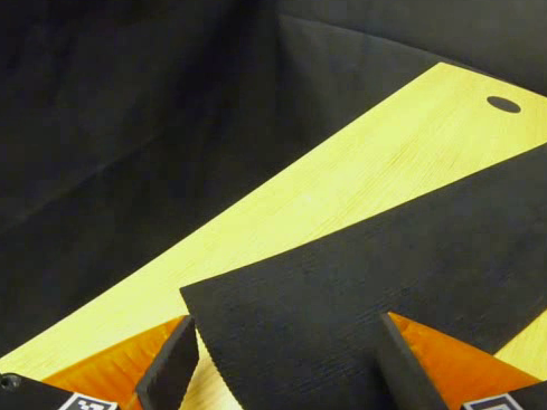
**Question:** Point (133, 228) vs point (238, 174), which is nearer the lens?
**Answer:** point (133, 228)

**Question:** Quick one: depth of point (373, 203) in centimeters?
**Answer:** 24.4cm

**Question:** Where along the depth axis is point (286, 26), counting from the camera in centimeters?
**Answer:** 76.6cm

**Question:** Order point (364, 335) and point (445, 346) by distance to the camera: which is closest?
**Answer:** point (445, 346)

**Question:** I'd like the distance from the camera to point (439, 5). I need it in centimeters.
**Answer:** 55.8cm

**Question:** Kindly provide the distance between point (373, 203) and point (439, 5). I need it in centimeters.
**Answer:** 61.7cm

